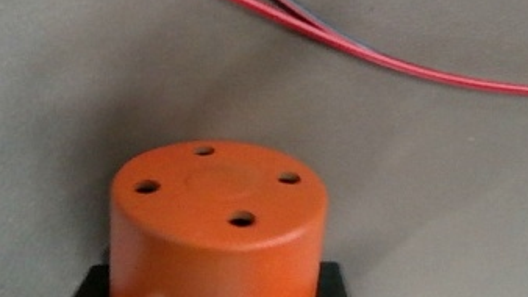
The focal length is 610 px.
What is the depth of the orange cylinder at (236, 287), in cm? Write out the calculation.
Actual size ≈ 4.2 cm
Opposite edges: (111, 287), (316, 287)
Apparent size = 316 - 111 = 205 px
Depth = focal length * actual size / apparent size = 610 * 4.2 / 205 = 12.5 cm
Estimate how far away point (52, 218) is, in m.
0.148
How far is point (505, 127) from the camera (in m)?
0.158
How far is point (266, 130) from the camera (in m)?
0.149
